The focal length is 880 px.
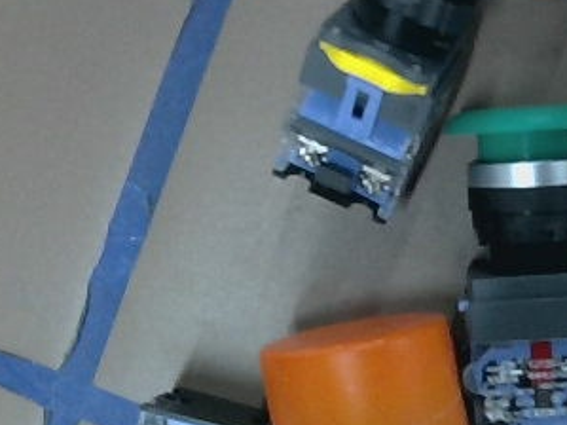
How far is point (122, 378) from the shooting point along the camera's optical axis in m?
0.24

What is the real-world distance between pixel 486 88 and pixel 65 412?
14.2cm

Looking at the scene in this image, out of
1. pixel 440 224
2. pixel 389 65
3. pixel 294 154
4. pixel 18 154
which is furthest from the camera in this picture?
pixel 18 154

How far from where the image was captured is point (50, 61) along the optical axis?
246 millimetres

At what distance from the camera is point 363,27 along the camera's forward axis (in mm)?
186

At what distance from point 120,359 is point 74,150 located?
57 millimetres

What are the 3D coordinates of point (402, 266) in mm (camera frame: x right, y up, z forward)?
(31, -14, 229)

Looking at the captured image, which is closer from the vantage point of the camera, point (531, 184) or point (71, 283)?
point (531, 184)

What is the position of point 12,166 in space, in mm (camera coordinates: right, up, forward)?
(-71, 12, 248)

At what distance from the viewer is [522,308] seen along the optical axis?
193 millimetres

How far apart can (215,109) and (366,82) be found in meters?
0.06

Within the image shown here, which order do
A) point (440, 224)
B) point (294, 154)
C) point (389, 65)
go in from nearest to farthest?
1. point (389, 65)
2. point (294, 154)
3. point (440, 224)

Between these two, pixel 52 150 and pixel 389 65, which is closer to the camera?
pixel 389 65

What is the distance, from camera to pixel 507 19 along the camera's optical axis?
8.80 inches

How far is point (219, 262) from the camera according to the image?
0.24 m

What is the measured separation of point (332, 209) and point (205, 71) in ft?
0.16

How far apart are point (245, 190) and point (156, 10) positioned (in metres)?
0.05

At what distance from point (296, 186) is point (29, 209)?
7.2 centimetres

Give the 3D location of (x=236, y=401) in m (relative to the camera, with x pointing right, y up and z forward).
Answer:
(-0.013, -0.051, 0.238)

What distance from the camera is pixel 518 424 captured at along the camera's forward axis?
19.5 cm

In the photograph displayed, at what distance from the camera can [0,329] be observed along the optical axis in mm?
250

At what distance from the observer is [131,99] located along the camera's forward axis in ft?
0.80
